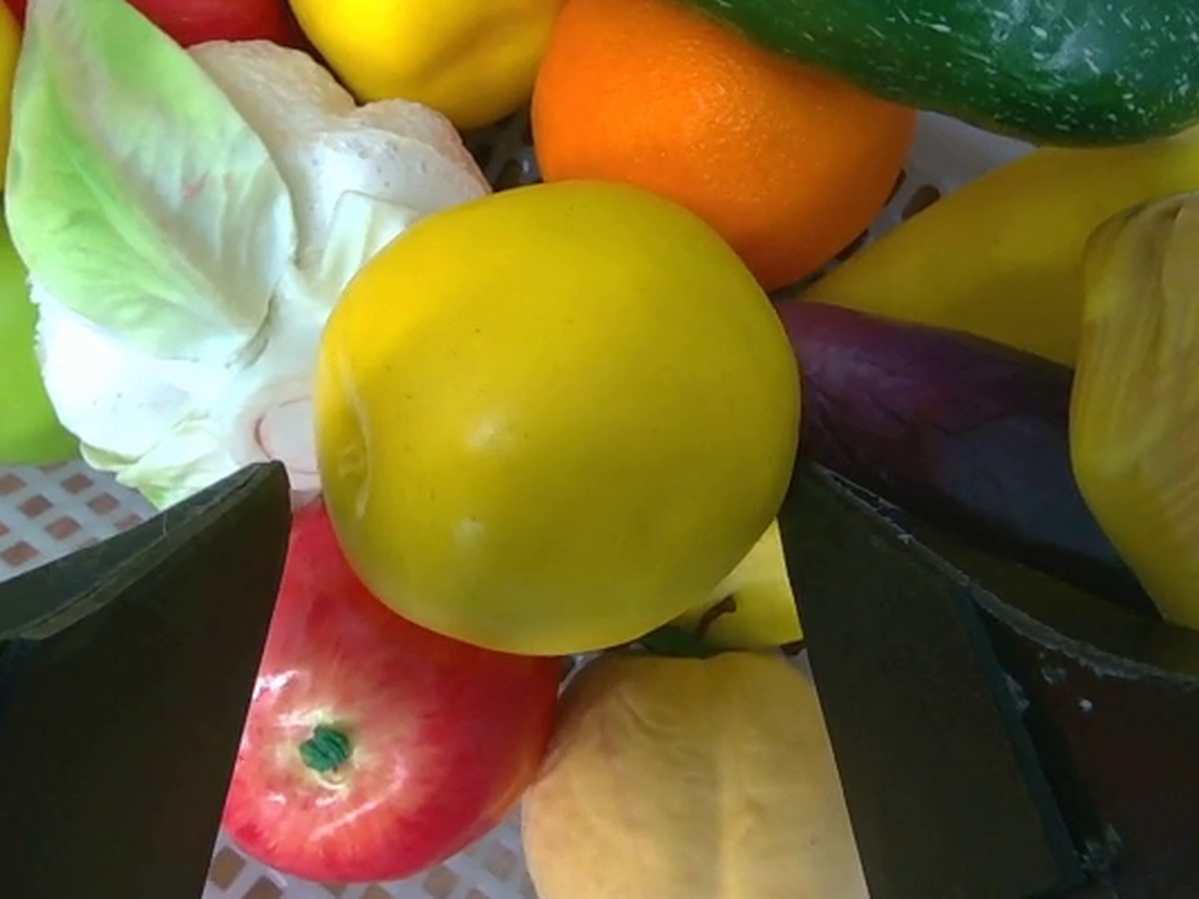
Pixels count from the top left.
Input: The orange located at (712, 128) is the destination. Which way should the cabbage be pushed: left or right?
Output: Right
Input: I need the red apple at the orange located at (712, 128). Do I move it left or right in the picture?
Output: Right
Input: Would a finger opening of 20 centimetres be too small for the yellow round fruit located at (555, 412)? (yes/no)
Output: No
Input: The cabbage: which way does the yellow round fruit located at (555, 412) have to move to get there, right or left?
Output: Left
Input: The orange located at (712, 128) doesn't move. Which direction in the frame, up or down, does the yellow round fruit located at (555, 412) have to travel to reach it?
Output: Up
